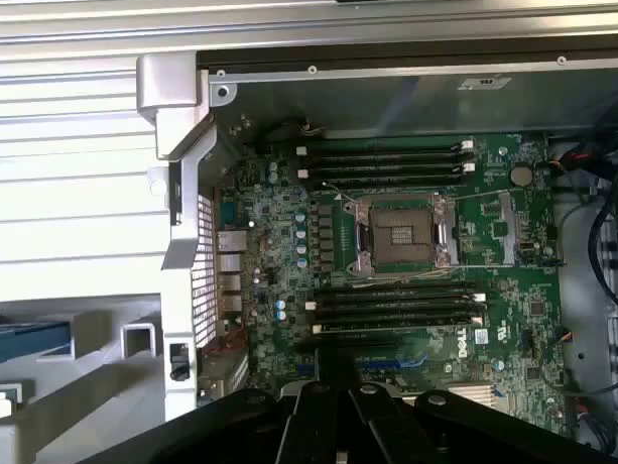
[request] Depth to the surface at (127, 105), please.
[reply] Approximately 38.6 cm
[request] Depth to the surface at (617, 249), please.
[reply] Approximately 33.3 cm
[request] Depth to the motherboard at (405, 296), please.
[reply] Approximately 35.4 cm
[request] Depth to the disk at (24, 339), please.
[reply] Approximately 28.4 cm
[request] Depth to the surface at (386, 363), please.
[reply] Approximately 35.7 cm
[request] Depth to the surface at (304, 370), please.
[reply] Approximately 35.6 cm
